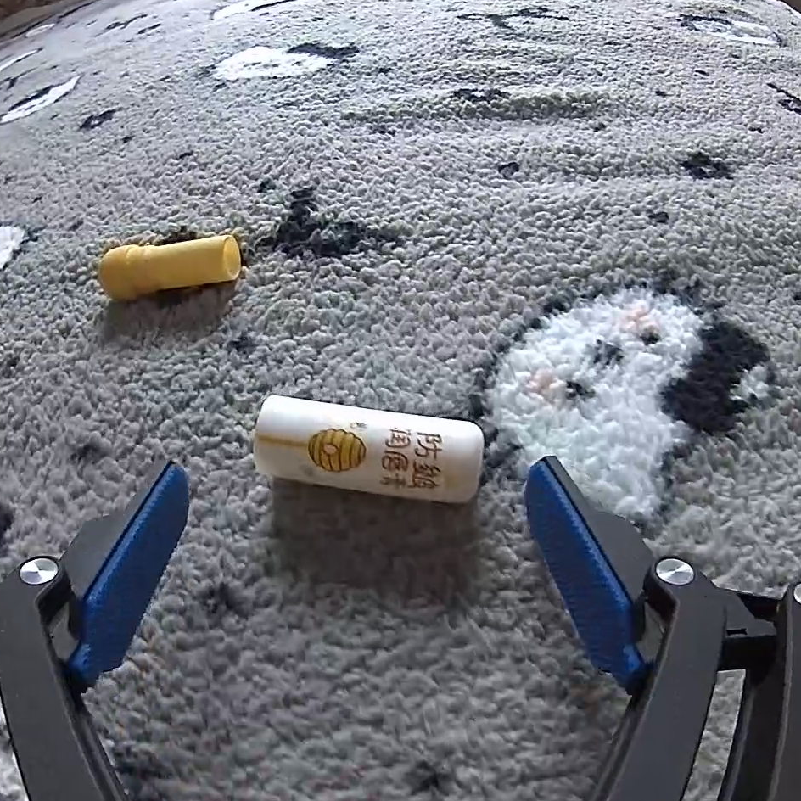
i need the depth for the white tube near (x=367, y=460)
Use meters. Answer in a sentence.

The white tube near (x=367, y=460) is at a depth of 0.115 meters.

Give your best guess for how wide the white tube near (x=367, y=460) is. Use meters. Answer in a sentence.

In reality, the white tube near (x=367, y=460) is 0.020 meters wide.

